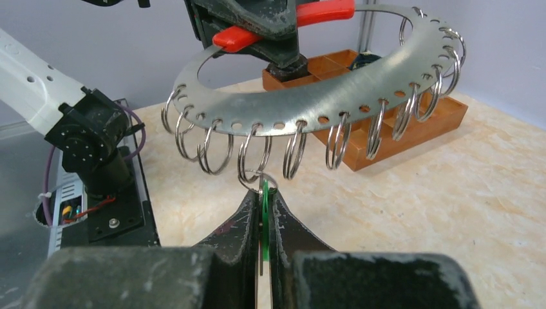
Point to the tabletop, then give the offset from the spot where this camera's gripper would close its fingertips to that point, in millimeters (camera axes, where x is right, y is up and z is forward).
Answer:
(463, 213), offset (273, -60, 240)

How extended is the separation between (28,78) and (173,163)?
231 millimetres

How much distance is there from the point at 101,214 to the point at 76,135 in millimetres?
125

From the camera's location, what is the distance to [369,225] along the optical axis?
1.243 ft

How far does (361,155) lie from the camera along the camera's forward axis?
44.0 cm

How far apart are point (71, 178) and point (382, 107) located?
524mm

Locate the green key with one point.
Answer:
(264,222)

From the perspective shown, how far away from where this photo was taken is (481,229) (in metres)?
0.369

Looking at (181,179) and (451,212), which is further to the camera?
(181,179)

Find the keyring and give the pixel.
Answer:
(310, 106)

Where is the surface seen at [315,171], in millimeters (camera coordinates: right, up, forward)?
(69, -25, 462)

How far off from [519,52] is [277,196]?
684mm

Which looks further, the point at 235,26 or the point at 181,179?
the point at 181,179

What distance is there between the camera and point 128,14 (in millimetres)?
570

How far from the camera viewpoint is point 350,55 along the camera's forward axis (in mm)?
721

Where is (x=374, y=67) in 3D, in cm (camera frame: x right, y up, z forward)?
(4.2, 3.6, 11.4)

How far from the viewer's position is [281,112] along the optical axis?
104mm

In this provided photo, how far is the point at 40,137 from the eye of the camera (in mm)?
555

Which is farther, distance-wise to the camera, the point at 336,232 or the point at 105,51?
the point at 105,51

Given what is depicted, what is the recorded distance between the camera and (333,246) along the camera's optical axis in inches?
14.04
